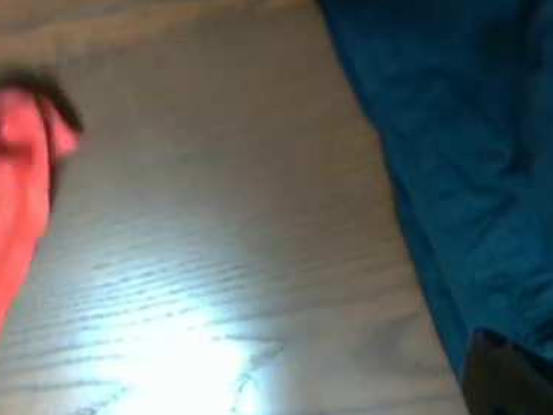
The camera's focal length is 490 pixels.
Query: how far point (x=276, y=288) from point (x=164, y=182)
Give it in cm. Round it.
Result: about 9 cm
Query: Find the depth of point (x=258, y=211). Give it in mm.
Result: about 264 mm
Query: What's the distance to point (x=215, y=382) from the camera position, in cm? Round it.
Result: about 28 cm
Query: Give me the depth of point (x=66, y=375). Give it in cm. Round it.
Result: about 27 cm
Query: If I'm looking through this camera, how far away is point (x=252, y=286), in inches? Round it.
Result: about 11 in
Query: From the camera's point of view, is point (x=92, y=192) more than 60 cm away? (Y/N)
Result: N
